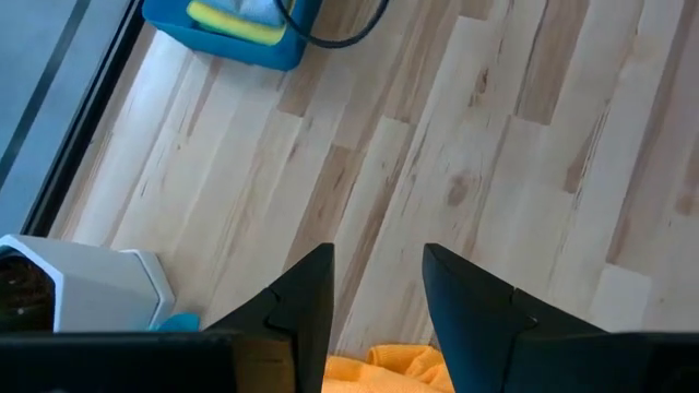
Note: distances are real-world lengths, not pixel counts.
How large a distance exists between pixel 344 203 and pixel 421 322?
15.0cm

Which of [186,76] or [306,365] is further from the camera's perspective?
[186,76]

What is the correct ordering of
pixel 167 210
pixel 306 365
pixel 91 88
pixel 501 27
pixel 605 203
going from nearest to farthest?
pixel 306 365
pixel 605 203
pixel 501 27
pixel 167 210
pixel 91 88

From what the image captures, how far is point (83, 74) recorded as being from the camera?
60.66 inches

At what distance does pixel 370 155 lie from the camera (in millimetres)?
401

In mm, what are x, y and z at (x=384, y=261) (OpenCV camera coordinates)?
(35, 66, 380)

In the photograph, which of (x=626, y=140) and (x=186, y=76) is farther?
(x=186, y=76)

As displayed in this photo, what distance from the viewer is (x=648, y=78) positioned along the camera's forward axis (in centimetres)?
36.2

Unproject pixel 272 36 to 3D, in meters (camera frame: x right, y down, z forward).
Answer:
(-0.087, -0.179, 0.387)

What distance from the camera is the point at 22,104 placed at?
1581 mm

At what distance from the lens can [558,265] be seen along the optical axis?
34.9 cm

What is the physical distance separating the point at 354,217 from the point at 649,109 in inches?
12.72

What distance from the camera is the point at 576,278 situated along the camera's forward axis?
0.34 meters

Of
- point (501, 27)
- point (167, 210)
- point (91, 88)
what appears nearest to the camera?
point (501, 27)

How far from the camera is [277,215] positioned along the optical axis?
1.342ft

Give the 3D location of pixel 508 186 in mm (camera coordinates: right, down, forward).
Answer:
(164, -14, 370)

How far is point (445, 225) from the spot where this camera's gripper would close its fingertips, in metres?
0.28

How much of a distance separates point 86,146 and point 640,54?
671mm

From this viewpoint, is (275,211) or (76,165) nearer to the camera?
(275,211)

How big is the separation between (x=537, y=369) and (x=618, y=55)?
44.4 cm

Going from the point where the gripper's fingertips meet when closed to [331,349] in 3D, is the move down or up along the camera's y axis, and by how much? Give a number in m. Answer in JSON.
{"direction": "down", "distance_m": 0.141}

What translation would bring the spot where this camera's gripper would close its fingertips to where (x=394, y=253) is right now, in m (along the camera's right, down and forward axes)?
(0.036, 0.039, 0.270)

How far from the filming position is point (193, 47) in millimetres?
456

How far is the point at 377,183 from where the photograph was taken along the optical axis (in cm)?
39.5

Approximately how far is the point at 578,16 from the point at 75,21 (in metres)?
2.03

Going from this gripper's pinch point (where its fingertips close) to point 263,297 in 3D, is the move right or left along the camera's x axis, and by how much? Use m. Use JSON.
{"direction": "left", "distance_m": 0.027}

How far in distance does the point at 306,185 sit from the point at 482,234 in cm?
19.9
